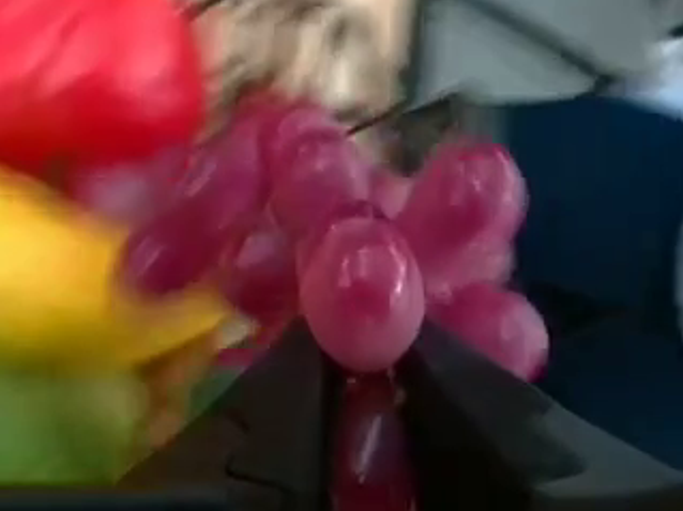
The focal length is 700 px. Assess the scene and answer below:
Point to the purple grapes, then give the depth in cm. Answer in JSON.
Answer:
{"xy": [352, 264], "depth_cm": 8.3}

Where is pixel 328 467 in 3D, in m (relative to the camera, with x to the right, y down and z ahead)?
(-0.002, 0.028, 0.094)

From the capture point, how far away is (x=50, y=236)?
14.5 centimetres

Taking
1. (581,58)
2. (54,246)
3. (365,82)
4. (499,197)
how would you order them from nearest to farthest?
1. (499,197)
2. (54,246)
3. (365,82)
4. (581,58)

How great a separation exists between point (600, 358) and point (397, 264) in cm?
69.2

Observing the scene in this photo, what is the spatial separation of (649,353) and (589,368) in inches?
2.30

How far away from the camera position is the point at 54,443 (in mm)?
140

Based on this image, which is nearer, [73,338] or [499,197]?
[499,197]

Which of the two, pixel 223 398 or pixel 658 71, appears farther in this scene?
pixel 658 71

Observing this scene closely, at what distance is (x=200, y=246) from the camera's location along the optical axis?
131 millimetres

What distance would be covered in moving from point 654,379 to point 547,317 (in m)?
0.14

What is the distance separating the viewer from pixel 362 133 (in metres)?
0.35

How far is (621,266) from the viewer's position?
72.7 cm

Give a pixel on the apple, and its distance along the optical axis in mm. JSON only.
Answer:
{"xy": [52, 39], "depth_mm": 154}

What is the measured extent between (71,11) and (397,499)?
0.430 feet

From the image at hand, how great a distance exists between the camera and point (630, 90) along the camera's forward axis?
2.02m

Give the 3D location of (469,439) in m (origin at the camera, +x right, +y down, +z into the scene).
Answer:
(0.013, 0.019, 0.073)

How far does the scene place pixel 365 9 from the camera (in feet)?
1.19

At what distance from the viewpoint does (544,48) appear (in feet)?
6.00
